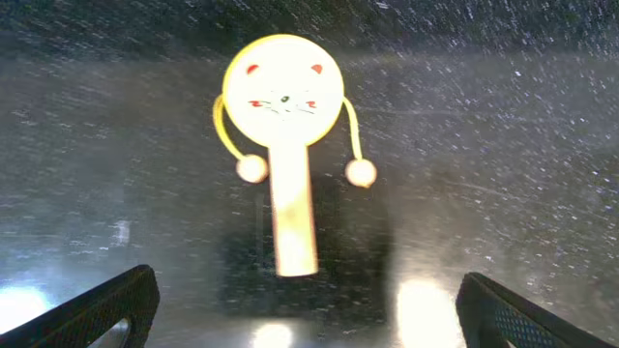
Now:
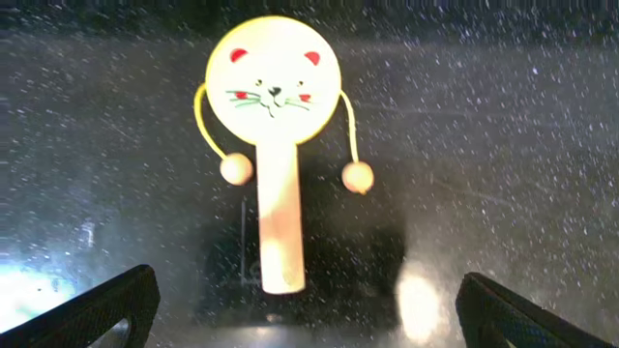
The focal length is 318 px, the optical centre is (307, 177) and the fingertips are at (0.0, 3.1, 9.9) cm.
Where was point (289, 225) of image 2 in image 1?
[300, 216]
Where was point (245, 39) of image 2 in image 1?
[256, 55]
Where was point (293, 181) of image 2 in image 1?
[304, 177]
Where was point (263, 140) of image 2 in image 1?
[276, 142]
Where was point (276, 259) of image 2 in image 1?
[290, 246]
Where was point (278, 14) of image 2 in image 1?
[285, 32]
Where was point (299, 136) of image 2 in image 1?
[308, 138]
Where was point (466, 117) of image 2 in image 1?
[457, 116]
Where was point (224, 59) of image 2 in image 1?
[240, 72]
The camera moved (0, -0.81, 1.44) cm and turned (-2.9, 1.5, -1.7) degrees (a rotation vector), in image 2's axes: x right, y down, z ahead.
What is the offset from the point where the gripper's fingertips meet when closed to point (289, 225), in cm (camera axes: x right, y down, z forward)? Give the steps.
In image 1: (300, 216)
Lens distortion: small
Without the rotation = (300, 216) rotated by (2.9, -1.5, 1.7) degrees = (291, 199)
Shift in y = 199 - 225 = -26 px
Pixels from centre = 199 - 177 = 22 px
Depth = (focal length · move down - pixels from centre · move ahead) / shift = (318 · (-0.81) - 22 · 1.44) / (-26) = (-257.58 - 31.68) / (-26) = -289.26 / (-26) = 11.1 cm
Right of the camera = (x - centre x) · depth / focal length = (289 - 307) · 11.1 / 318 = -0.6 cm
Down from the camera = (y - centre y) · depth / focal length = (225 - 177) · 11.1 / 318 = 1.7 cm
Offset = (right, down, depth) - fingertips = (-0.6, 1.7, 11.1) - (0.0, 3.1, 9.9) = (-0.6, -1.4, 1.2) cm
Between the fingers? no
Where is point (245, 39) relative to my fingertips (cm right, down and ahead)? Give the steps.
In image 1: (256, 55)
Lens distortion: small
Without the rotation = (256, 55) rotated by (2.9, -1.5, 1.7) degrees = (250, 34)
Shift in x = 250 - 245 = 5 px, too small to triangulate
Estimated depth ≈ 11.4 cm
Right of the camera = (x - centre x) · depth / focal length = (245 - 307) · 11.4 / 318 = -2.2 cm
Down from the camera = (y - centre y) · depth / focal length = (39 - 177) · 11.4 / 318 = -4.9 cm
Offset = (right, down, depth) - fingertips = (-2.2, -4.9, 11.4) - (0.0, 3.1, 9.9) = (-2.2, -8.0, 1.5) cm
Between the fingers? no
